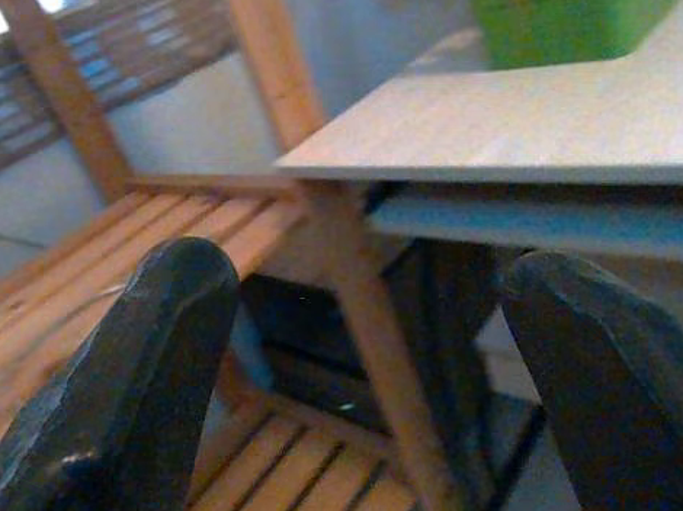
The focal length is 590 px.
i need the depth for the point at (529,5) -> 0.523 metres
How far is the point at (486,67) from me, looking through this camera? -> 0.603 metres
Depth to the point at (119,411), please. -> 0.061 metres
